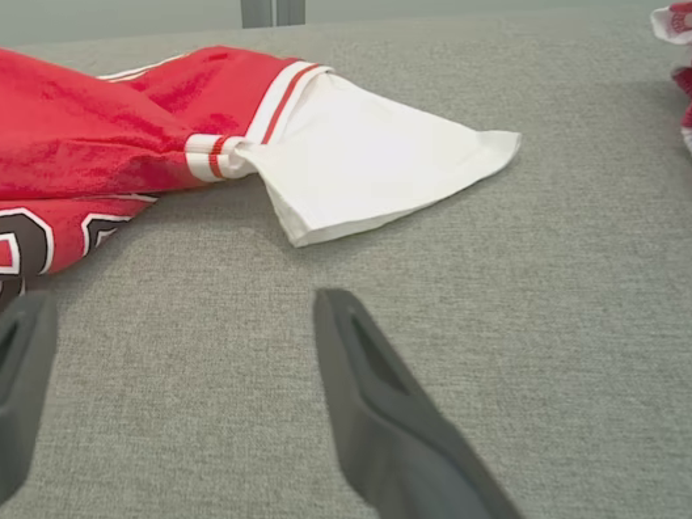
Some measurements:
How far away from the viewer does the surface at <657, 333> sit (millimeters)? 256 mm
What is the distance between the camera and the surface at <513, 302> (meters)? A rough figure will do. 0.26 m
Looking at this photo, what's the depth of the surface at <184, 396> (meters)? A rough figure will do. 0.22 m
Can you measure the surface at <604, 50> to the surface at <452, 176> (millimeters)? 176 mm
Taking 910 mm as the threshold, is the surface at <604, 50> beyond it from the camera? nope
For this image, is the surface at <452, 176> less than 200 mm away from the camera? nope
